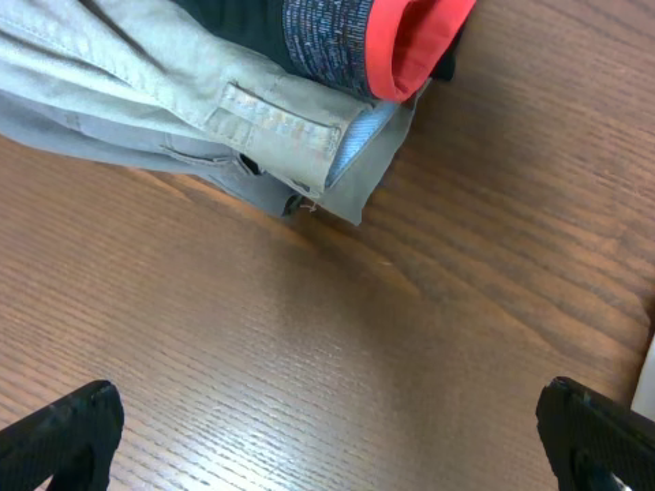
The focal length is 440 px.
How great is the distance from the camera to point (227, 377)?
230mm

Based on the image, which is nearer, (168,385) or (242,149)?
(242,149)

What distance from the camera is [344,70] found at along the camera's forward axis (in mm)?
162

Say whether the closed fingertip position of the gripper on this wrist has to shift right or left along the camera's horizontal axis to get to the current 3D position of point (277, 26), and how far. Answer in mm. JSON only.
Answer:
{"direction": "left", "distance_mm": 19}

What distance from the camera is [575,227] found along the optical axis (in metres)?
0.246

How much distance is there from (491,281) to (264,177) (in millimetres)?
133

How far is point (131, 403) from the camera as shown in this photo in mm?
228

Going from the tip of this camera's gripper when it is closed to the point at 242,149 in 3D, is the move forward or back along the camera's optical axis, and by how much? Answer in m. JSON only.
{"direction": "forward", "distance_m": 0.090}

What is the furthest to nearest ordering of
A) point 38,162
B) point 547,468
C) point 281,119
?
point 38,162, point 547,468, point 281,119

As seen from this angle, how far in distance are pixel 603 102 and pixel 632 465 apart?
0.255 m

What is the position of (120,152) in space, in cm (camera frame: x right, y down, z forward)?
(-10.7, -4.8, 22.9)

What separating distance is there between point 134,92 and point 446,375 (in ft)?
0.665

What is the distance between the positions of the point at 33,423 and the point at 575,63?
0.310 meters

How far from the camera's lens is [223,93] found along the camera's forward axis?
0.180 meters

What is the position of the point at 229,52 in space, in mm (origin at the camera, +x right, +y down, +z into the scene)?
(-40, -79, 182)

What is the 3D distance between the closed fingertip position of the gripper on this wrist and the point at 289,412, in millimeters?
143

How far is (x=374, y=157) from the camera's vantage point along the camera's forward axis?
21.1 cm

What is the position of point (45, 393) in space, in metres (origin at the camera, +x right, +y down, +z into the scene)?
(-0.146, 0.076, 0.228)

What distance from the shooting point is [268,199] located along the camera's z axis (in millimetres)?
221

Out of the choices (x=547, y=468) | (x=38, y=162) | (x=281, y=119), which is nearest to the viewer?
(x=281, y=119)

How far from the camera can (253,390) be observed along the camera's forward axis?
0.229 meters

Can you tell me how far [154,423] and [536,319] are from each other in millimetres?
207

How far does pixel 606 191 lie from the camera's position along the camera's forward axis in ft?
0.819

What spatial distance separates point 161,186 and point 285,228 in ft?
0.243

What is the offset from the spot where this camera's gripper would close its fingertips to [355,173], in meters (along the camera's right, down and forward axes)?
(0.013, -0.068, 0.114)

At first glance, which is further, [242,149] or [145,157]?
[145,157]

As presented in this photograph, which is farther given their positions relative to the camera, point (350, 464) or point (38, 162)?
point (38, 162)
